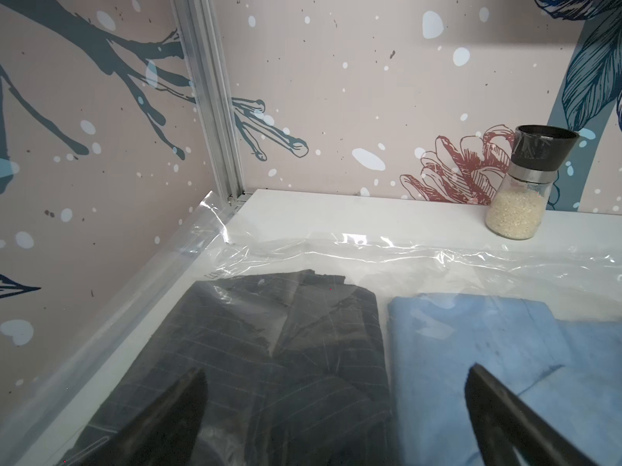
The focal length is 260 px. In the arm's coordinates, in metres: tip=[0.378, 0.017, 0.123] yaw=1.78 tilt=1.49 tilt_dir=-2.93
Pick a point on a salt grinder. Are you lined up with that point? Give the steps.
Salt grinder: at (527, 190)
Spot straight below the gripper: below the picture
Error right in the picture ≈ 0.241 m
Error up in the picture ≈ 0.245 m
Picture right, in the arm's axes = (cos(yaw), sin(yaw)) = (cos(1.78), sin(1.78)) = (-0.208, 0.978)
Picture up, in the arm's axes = (-sin(yaw), cos(yaw)) = (-0.978, -0.208)
Move = error right * picture right + error up * picture up = 0.241 * (-0.208, 0.978) + 0.245 * (-0.978, -0.208) = (-0.290, 0.185) m
Goal = tip + move = (0.378, 0.017) + (-0.290, 0.185) = (0.088, 0.202) m
Length of the move = sqrt((-0.290)^2 + 0.185^2) = 0.344 m
Lined up (within 0.02 m)? 0.344 >= 0.02, so no
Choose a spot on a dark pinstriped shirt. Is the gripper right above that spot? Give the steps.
Dark pinstriped shirt: at (285, 342)
Spot straight below the gripper: below the picture
Error right in the picture ≈ -0.038 m
Error up in the picture ≈ 0.080 m
Picture right, in the arm's axes = (cos(yaw), sin(yaw)) = (cos(1.78), sin(1.78)) = (-0.208, 0.978)
Picture up, in the arm's axes = (-sin(yaw), cos(yaw)) = (-0.978, -0.208)
Move = error right * picture right + error up * picture up = -0.038 * (-0.208, 0.978) + 0.080 * (-0.978, -0.208) = (-0.070, -0.054) m
Goal = tip + move = (0.378, 0.017) + (-0.070, -0.054) = (0.308, -0.037) m
Length of the move = sqrt((-0.070)^2 + (-0.054)^2) = 0.088 m
Lined up (within 0.02 m)? 0.088 >= 0.02, so no
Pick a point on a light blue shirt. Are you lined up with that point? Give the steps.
Light blue shirt: at (466, 331)
Spot straight below the gripper: below the picture
Error right in the picture ≈ 0.112 m
Error up in the picture ≈ 0.090 m
Picture right, in the arm's axes = (cos(yaw), sin(yaw)) = (cos(1.78), sin(1.78)) = (-0.208, 0.978)
Picture up, in the arm's axes = (-sin(yaw), cos(yaw)) = (-0.978, -0.208)
Move = error right * picture right + error up * picture up = 0.112 * (-0.208, 0.978) + 0.090 * (-0.978, -0.208) = (-0.111, 0.091) m
Goal = tip + move = (0.378, 0.017) + (-0.111, 0.091) = (0.267, 0.108) m
Length of the move = sqrt((-0.111)^2 + 0.091^2) = 0.144 m
Lined up (within 0.02 m)? 0.144 >= 0.02, so no
